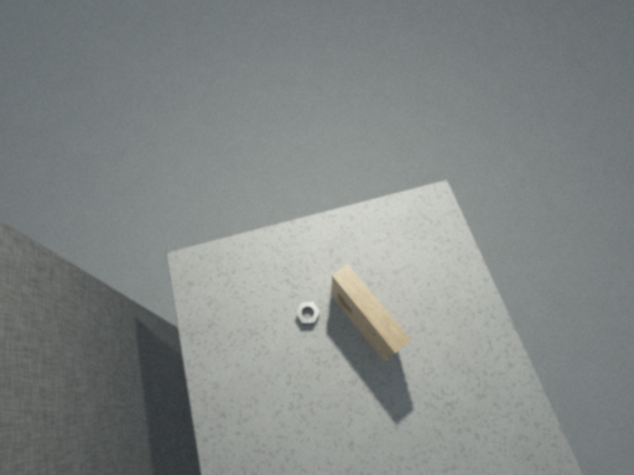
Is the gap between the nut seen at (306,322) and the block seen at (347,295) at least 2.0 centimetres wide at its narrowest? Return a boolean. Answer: True
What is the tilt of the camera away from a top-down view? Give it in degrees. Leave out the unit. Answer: 23
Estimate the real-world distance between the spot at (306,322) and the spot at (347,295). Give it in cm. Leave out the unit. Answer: 12.4
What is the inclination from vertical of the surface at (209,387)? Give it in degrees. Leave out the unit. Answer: 90
